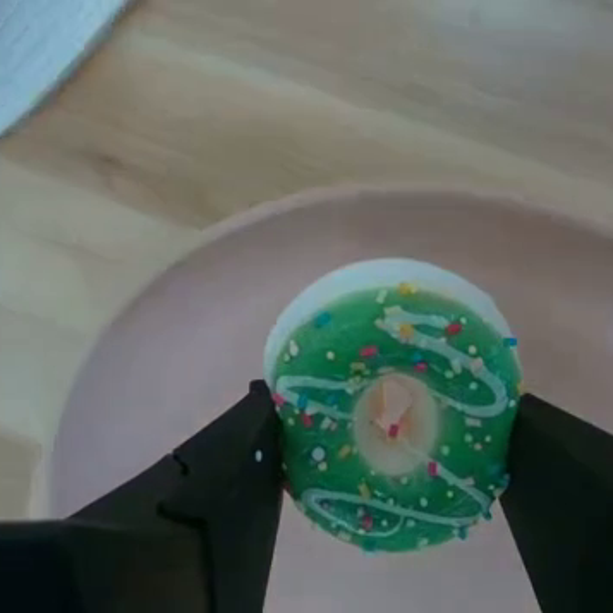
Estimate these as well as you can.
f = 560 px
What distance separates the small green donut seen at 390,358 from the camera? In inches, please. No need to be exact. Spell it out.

three inches

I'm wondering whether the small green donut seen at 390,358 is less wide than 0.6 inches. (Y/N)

N

